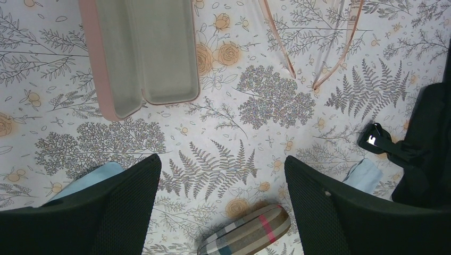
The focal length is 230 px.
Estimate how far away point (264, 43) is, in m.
0.300
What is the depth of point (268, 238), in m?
0.356
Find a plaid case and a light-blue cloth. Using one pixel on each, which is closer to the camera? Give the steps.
Plaid case: at (241, 239), depth ≈ 34.4 cm
Light-blue cloth: at (111, 168), depth ≈ 29.9 cm
Compare the depths: 29.9 < 34.4
Closer: light-blue cloth
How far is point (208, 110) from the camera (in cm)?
31.0
